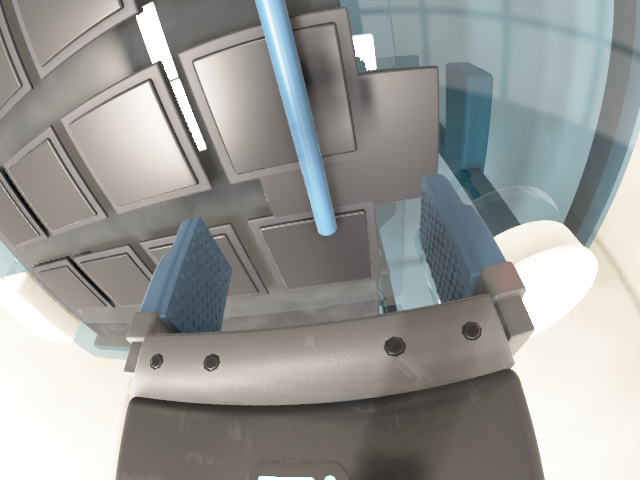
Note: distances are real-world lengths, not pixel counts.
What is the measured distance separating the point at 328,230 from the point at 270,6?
168 mm

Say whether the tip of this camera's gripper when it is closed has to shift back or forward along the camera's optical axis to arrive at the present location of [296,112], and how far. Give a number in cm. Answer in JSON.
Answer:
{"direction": "forward", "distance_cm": 3.8}

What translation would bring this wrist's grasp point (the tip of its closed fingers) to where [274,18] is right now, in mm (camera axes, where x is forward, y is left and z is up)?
(-3, 22, 114)

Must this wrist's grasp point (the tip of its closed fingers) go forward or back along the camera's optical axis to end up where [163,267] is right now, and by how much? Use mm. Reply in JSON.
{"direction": "back", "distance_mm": 29}

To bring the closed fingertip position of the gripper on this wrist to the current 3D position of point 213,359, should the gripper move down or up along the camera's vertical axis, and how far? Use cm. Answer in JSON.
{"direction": "down", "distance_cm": 3.4}

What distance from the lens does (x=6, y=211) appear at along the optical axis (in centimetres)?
21.5

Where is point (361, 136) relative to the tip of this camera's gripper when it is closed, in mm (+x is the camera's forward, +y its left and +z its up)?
(67, -31, 67)

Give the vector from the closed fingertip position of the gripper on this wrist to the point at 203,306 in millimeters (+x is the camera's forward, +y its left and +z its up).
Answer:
(-18, 45, -33)

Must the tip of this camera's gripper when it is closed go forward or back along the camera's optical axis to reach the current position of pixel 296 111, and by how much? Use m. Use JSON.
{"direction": "forward", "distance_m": 0.038}

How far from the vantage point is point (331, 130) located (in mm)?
192

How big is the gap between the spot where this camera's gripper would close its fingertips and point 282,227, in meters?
0.125

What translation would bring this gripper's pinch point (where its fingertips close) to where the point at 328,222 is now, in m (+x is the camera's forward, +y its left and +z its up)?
(0.103, -0.009, 0.008)

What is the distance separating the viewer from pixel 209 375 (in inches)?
2.44

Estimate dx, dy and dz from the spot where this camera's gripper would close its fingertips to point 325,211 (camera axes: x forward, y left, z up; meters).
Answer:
(0.095, -0.006, 0.016)

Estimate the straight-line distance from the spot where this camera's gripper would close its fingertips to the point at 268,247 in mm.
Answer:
146

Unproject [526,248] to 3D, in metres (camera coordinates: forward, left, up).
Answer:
(0.267, -0.223, -0.009)

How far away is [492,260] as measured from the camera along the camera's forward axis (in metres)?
0.076

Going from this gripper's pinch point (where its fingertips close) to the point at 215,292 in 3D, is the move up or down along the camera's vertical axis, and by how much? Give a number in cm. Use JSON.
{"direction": "down", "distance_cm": 2.9}
